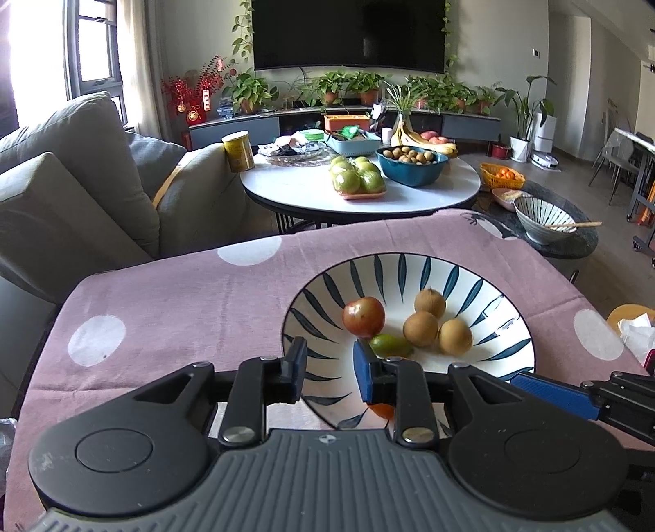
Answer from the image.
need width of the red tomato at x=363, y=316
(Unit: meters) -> The true width of the red tomato at x=363, y=316 is 0.031 m.
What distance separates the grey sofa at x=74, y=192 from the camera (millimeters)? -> The grey sofa at x=74, y=192 sits 346 mm from the camera.
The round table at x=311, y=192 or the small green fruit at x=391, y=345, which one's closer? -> Of the two, the small green fruit at x=391, y=345 and the round table at x=311, y=192, the one nearest the camera is the small green fruit.
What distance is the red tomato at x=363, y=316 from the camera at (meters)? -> From where the picture was taken, the red tomato at x=363, y=316 is about 0.212 m away.
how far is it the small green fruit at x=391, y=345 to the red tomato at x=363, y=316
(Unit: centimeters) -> Measured in 3D, the distance from the small green fruit at x=391, y=345 to the red tomato at x=363, y=316 is 2.8 cm.
